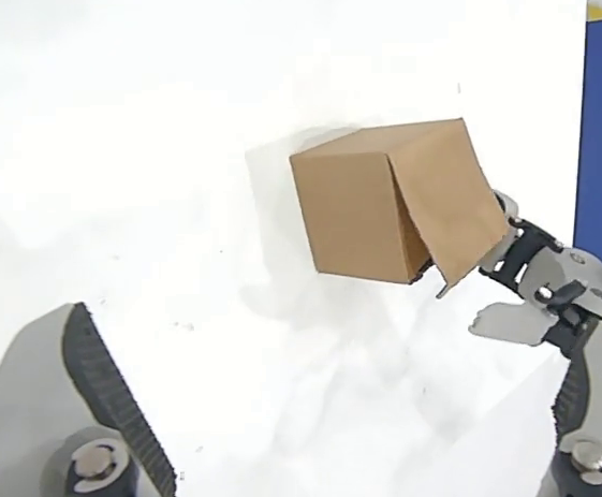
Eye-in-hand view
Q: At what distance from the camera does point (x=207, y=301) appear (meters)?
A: about 0.31 m
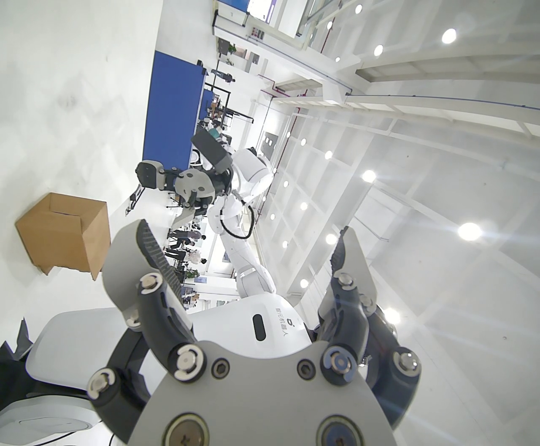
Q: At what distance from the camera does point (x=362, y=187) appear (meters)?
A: about 5.28 m
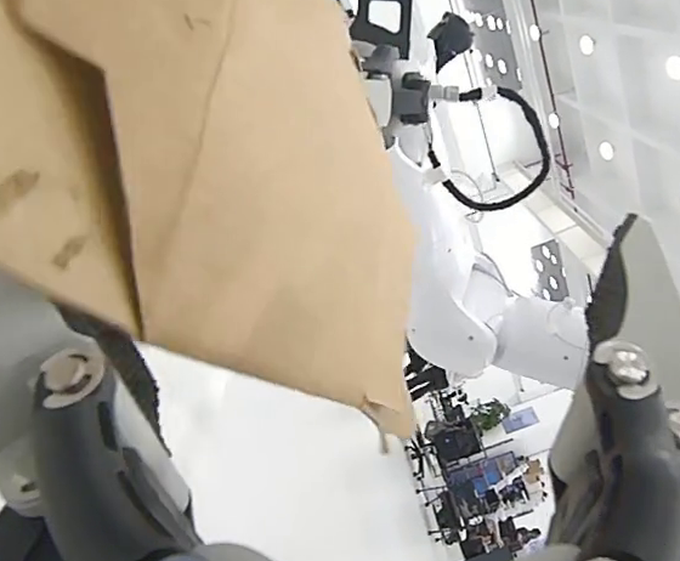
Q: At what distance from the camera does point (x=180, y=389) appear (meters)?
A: about 0.51 m
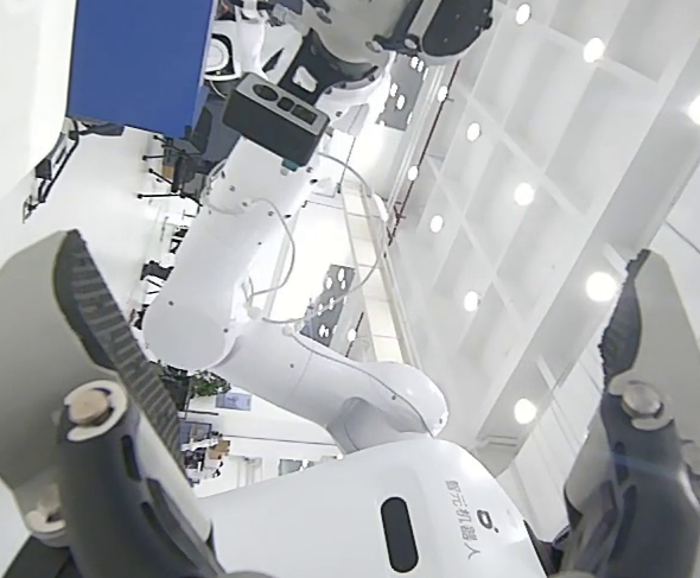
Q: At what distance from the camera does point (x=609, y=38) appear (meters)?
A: about 5.81 m
